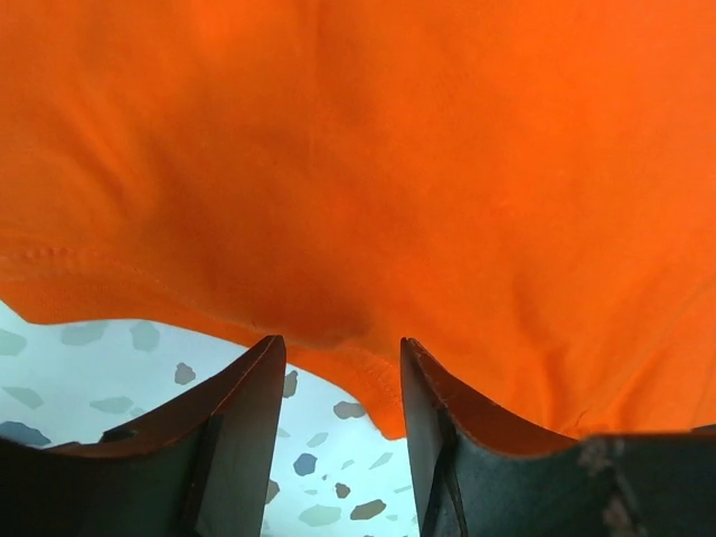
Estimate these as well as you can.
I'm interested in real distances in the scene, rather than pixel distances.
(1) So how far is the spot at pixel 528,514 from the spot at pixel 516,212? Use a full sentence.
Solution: A straight line from the spot at pixel 528,514 to the spot at pixel 516,212 would be 15.3 cm long.
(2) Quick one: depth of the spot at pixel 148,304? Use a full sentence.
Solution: The spot at pixel 148,304 appears at a camera distance of 16.2 cm.
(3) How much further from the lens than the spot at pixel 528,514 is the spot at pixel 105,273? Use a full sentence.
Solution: Relative to the camera, the spot at pixel 105,273 is deeper than the spot at pixel 528,514 by 10.7 cm.
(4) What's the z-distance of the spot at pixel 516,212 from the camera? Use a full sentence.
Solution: In this image, the depth of the spot at pixel 516,212 is roughly 18.2 cm.
